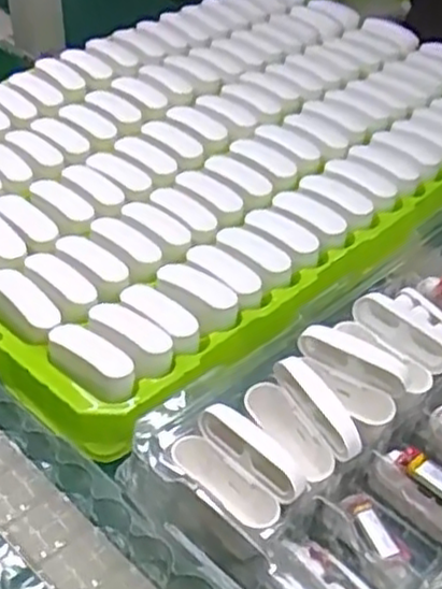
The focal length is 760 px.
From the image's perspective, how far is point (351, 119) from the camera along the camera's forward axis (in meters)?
0.69

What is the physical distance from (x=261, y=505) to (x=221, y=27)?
22.55 inches

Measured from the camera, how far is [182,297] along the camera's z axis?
51.9cm

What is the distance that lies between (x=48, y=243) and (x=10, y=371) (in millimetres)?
109

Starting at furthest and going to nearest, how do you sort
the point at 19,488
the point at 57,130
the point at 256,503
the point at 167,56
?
the point at 167,56 > the point at 57,130 > the point at 19,488 > the point at 256,503

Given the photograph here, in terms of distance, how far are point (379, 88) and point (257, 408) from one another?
41.9 cm

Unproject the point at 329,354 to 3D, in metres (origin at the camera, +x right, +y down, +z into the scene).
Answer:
(0.061, 0.034, 0.432)

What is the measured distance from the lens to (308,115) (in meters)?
0.69

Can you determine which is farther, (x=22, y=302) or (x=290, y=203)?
(x=290, y=203)

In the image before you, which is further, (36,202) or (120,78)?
(120,78)

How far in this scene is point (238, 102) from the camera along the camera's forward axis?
0.71 meters

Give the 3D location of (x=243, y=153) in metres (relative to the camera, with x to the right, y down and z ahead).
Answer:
(0.018, -0.113, 0.643)

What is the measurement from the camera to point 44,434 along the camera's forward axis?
43.7cm

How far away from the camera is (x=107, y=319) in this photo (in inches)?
19.30

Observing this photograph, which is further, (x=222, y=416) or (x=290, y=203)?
(x=290, y=203)

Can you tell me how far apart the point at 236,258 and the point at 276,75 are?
277mm

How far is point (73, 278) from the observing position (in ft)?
1.71

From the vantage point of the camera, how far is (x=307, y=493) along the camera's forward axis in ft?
1.21

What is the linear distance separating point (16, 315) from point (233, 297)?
0.14 m

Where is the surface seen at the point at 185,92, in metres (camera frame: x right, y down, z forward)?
(-0.033, -0.178, 0.710)

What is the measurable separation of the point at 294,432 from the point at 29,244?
0.24 meters

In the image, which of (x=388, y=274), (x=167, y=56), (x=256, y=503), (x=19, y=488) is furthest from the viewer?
(x=167, y=56)

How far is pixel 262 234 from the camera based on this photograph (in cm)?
56.8
